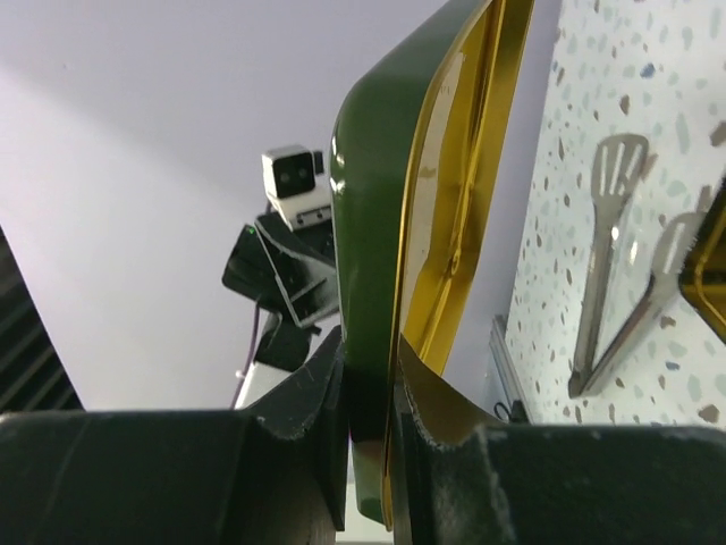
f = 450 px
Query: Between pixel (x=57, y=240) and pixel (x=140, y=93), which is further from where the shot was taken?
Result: Pixel (x=57, y=240).
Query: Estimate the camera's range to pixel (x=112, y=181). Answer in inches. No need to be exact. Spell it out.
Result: Twenty-nine inches.
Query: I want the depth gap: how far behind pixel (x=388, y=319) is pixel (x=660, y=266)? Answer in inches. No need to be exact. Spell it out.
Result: Nine inches.
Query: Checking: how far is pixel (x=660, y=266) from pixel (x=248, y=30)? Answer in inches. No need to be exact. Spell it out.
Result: Twenty-three inches.
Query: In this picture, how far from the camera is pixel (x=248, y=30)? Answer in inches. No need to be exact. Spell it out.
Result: Twenty-four inches.
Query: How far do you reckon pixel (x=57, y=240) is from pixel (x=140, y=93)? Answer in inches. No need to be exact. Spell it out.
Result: Thirteen inches.
